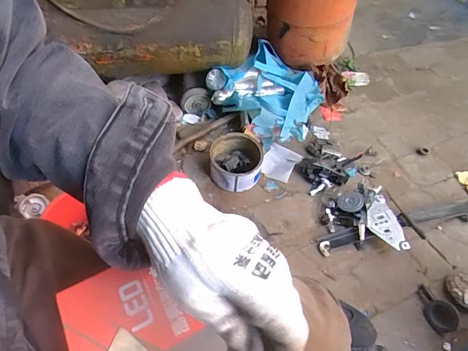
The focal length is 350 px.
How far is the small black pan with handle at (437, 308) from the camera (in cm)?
80.0
